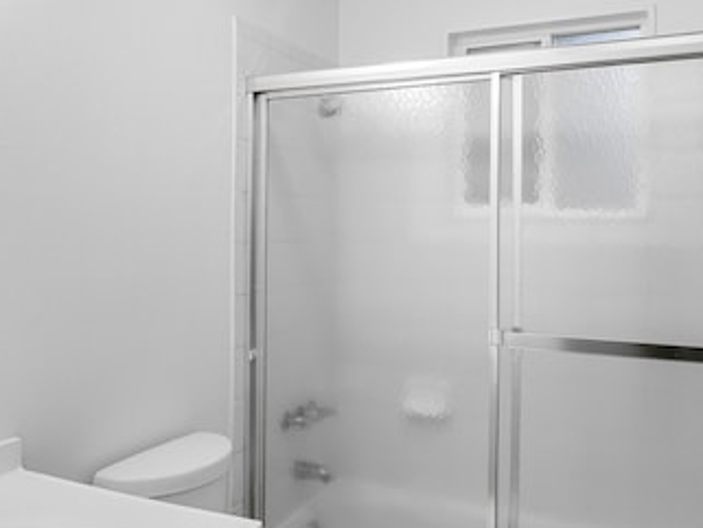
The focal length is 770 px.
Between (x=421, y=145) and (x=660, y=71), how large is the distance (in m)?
0.62

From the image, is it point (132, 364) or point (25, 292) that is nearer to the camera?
point (25, 292)

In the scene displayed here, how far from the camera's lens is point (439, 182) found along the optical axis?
226 cm

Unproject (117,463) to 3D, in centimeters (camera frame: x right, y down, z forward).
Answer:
(-56, 48, 181)

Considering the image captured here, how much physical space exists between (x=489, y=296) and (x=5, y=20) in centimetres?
143

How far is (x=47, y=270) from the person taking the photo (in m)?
1.60

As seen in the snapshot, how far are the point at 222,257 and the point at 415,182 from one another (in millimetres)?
613

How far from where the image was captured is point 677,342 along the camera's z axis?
2070 millimetres

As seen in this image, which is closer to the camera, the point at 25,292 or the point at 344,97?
the point at 25,292

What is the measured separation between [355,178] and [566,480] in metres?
1.00

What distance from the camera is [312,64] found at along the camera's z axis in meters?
2.90

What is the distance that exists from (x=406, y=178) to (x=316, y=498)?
103 cm

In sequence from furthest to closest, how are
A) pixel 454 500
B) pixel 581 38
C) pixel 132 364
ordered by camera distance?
pixel 581 38 > pixel 454 500 > pixel 132 364

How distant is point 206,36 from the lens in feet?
7.21

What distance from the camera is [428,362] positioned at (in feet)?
7.54

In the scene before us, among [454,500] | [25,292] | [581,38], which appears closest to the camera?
[25,292]

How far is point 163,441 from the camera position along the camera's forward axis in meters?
2.02

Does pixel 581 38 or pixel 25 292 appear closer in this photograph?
pixel 25 292

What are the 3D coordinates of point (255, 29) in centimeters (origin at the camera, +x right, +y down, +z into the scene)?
(-32, -76, 246)

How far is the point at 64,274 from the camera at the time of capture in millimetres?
1651

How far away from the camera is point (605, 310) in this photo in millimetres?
2124

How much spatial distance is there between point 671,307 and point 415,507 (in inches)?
34.9

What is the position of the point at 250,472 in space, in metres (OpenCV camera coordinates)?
(-0.33, 0.67, 2.51)
